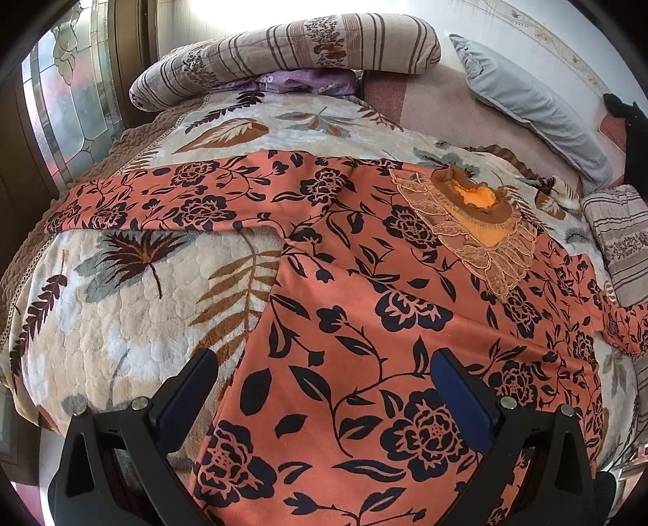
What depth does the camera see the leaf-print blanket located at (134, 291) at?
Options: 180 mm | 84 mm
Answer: 180 mm
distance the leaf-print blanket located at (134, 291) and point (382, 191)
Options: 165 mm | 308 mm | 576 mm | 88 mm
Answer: 308 mm
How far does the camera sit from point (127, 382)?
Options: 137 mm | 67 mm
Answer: 137 mm
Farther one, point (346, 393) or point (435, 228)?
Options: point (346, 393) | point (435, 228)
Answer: point (435, 228)
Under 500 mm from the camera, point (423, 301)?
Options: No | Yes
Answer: Yes
